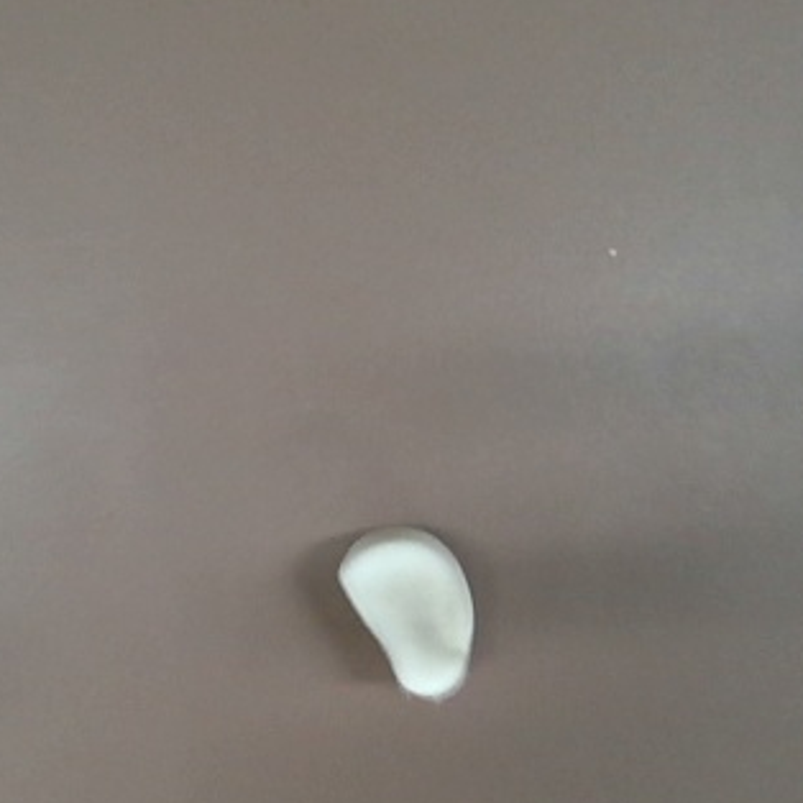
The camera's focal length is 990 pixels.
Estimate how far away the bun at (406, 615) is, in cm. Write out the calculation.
Physical size ≈ 4.0 cm
Edges: (374, 635), (466, 580)
Size in the image = √((466 - 374)² + (635 - 580)²) = 107 px
Depth = focal length · physical size / size in the image = 990 · 4.0 / 107 = 37.0 cm
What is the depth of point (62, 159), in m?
0.380
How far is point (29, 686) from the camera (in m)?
0.404
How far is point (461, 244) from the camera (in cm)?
38.9
